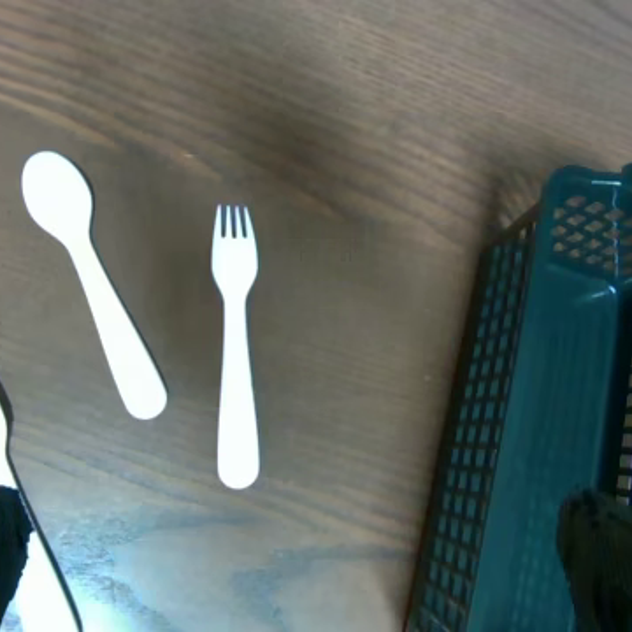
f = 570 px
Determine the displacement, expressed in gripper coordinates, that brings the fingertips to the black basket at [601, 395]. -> right: 198 millimeters, down: 130 millimeters, forward: 230 millimeters
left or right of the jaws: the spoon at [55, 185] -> left
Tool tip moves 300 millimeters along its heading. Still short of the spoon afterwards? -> no
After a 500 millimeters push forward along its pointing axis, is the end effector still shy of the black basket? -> no
